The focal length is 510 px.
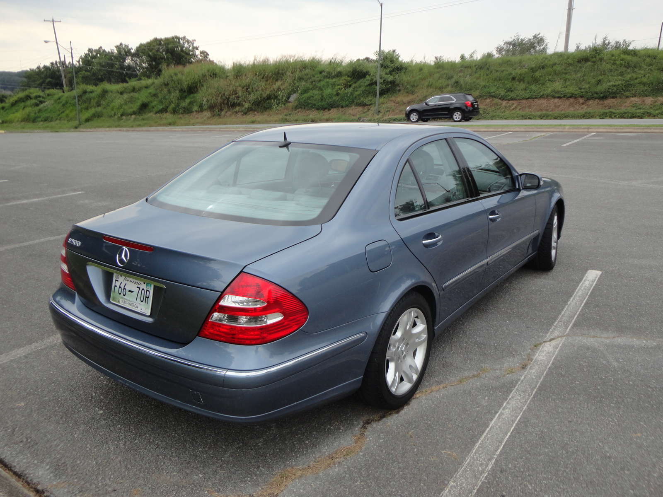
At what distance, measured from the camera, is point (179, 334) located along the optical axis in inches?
87.9

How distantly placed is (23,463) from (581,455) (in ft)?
8.58

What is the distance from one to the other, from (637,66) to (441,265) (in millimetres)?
39075

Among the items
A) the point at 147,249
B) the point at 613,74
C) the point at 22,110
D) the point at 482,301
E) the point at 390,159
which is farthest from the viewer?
the point at 22,110

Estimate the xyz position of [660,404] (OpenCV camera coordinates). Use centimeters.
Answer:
(180, 86, 280)

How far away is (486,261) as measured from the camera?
3.67 m

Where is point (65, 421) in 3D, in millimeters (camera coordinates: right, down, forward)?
(-1412, 916, 2711)

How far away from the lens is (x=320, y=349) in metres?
2.27

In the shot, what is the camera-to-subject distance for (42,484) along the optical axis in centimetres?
225

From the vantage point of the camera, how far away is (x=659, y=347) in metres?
3.46

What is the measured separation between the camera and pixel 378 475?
2295 millimetres

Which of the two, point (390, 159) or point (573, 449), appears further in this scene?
point (390, 159)

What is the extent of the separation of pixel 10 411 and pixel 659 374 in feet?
12.4

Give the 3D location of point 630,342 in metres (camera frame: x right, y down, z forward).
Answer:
(2.08, 0.65, 3.55)

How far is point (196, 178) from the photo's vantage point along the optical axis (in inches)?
128

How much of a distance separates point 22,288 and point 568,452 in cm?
458

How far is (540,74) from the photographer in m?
36.5

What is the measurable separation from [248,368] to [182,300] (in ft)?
1.38

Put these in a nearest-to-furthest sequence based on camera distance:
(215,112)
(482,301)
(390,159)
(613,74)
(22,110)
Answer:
(390,159), (482,301), (613,74), (215,112), (22,110)

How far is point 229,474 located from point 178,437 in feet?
1.34

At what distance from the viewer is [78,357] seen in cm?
268

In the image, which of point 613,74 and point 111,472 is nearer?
point 111,472

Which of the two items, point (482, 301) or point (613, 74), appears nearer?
point (482, 301)
